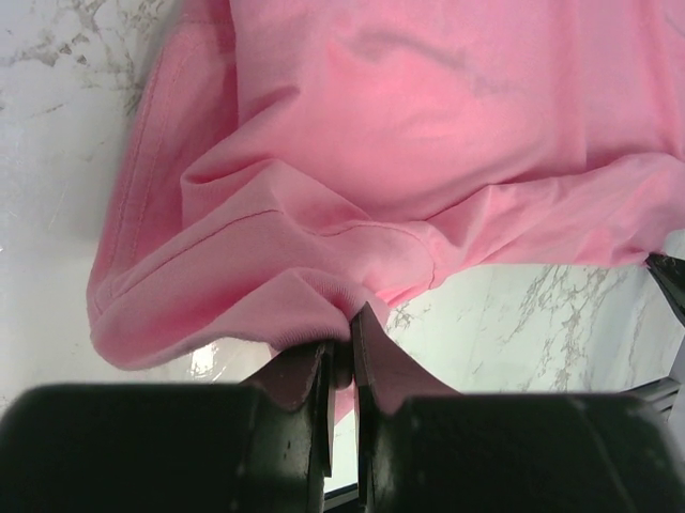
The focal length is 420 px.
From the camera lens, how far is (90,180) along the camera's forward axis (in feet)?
0.524

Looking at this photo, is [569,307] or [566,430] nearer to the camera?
[566,430]

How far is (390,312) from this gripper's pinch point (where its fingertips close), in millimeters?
121

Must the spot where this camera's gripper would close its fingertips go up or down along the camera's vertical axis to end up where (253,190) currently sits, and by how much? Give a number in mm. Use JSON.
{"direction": "up", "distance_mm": 46}

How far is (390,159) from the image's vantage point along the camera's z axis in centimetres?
23.8

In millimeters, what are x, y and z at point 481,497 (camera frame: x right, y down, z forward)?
(9, 16, 28)

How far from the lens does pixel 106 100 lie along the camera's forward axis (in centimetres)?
15.6

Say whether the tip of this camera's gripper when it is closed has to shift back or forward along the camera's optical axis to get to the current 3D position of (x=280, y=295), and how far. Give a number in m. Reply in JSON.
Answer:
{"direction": "back", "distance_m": 0.021}

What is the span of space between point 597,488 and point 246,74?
0.608 feet

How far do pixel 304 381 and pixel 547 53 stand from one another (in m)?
0.301

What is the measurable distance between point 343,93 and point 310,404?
0.172m

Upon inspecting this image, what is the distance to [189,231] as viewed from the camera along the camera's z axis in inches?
6.39

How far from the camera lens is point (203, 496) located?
3.1 centimetres

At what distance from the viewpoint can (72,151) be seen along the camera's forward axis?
6.07 inches

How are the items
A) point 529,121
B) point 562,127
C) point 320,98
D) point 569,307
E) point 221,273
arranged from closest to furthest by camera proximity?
1. point 221,273
2. point 320,98
3. point 529,121
4. point 562,127
5. point 569,307

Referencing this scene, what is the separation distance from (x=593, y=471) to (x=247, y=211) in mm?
156

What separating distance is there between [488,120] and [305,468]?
25.8 cm

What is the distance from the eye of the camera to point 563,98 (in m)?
0.307

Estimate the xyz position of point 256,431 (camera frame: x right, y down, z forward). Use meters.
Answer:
(-0.009, 0.017, 0.042)

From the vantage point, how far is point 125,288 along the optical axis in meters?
0.156

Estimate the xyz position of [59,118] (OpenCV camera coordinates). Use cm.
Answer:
(-10.4, -5.1, 14.9)

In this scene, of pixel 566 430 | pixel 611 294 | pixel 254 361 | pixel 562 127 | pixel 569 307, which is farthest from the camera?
pixel 611 294

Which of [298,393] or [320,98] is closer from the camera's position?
[298,393]

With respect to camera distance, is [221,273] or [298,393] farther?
[221,273]

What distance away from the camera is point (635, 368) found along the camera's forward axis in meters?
0.556

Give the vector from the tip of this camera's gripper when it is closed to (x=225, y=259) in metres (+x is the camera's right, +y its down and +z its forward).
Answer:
(-0.046, -0.018, 0.014)

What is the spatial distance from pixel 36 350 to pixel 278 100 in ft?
0.470
